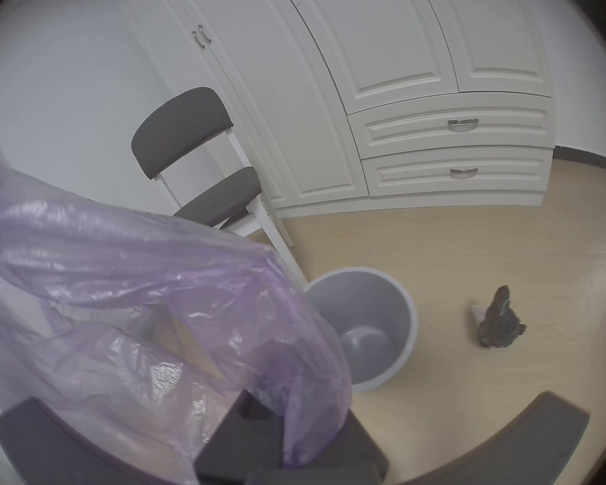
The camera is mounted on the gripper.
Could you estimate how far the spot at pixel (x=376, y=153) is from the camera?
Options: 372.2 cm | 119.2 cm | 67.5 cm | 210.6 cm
67.5 cm
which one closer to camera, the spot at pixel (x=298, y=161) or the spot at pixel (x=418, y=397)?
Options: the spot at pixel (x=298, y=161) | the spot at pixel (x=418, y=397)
the spot at pixel (x=418, y=397)
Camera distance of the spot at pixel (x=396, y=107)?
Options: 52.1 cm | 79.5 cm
52.1 cm
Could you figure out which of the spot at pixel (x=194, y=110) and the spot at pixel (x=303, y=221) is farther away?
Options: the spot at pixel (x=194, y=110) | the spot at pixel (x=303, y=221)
the spot at pixel (x=303, y=221)
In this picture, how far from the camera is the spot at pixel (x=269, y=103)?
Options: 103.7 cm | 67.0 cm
67.0 cm
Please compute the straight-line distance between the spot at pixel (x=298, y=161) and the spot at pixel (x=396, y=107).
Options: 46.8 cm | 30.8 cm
46.8 cm
